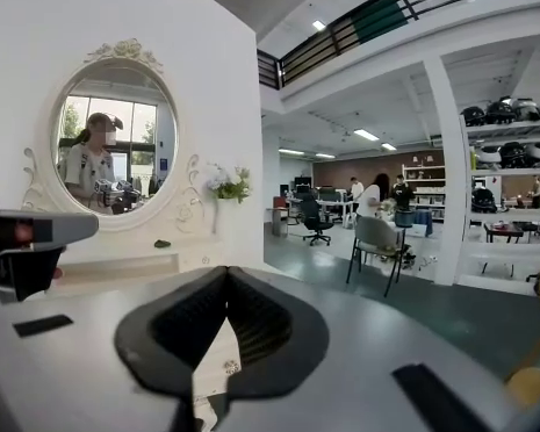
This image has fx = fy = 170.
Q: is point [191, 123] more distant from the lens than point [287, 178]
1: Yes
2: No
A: 2
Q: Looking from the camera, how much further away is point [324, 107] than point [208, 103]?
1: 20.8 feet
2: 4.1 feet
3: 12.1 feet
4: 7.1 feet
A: 4
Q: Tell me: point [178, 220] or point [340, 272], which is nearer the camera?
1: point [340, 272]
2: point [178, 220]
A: 2
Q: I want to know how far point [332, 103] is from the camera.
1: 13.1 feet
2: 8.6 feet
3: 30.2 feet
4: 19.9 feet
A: 2
